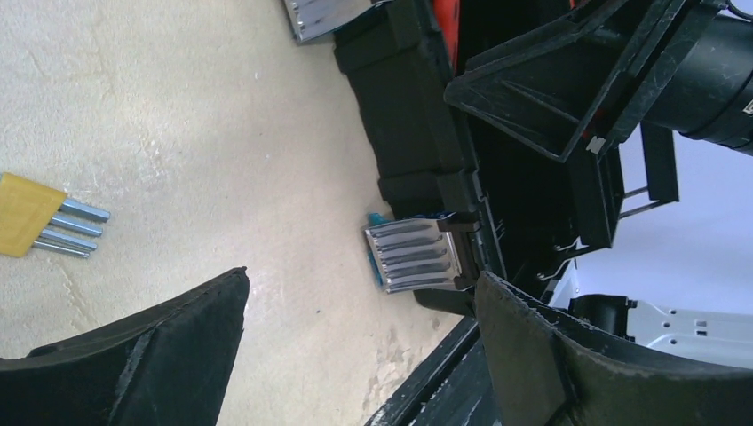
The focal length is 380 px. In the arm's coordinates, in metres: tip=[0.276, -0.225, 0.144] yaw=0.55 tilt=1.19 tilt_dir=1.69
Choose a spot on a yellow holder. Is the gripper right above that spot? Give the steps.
Yellow holder: pixel (29, 200)
Where the gripper would land: (206, 276)
Gap right in the image ≈ -0.086 m
Gap up in the image ≈ 0.033 m
Image right, in the arm's axes = (cos(yaw), sin(yaw)) = (cos(0.55), sin(0.55)) = (0.853, 0.523)
Image up, in the arm's axes = (-sin(yaw), cos(yaw)) = (-0.523, 0.853)
Move = gap right × image right + gap up × image up = -0.086 × (0.853, 0.523) + 0.033 × (-0.523, 0.853) = (-0.091, -0.017) m
Target = tip + move = (0.276, -0.225) + (-0.091, -0.017) = (0.185, -0.242) m
Distance to move = √((-0.091)² + (-0.017)²) = 0.093 m
Lined up (within 0.02 m)? 0.093 ≥ 0.02, so no
